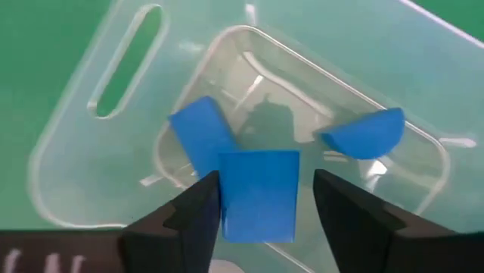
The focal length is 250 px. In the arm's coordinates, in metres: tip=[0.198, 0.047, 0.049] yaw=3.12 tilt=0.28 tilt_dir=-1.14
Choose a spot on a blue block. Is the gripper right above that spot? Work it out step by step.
Blue block: at (259, 195)
Spot straight below the gripper: (266, 179)
Gap right in the image: about -0.003 m
Gap up in the image: about -0.005 m
Image right, in the arm's axes = (cos(yaw), sin(yaw)) = (cos(3.12), sin(3.12)) = (-1.000, 0.022)
Image up, in the arm's axes = (-sin(yaw), cos(yaw)) = (-0.022, -1.000)
Move = gap right * image right + gap up * image up = -0.003 * (-1.000, 0.022) + (-0.005) * (-0.022, -1.000) = (0.003, 0.005) m
New position = tip + move = (0.198, 0.047) + (0.003, 0.005) = (0.201, 0.052) m
Distance to move = sqrt(0.003^2 + 0.005^2) = 0.006 m
Lined up (within 0.02 m)? 0.006 < 0.02, so yes
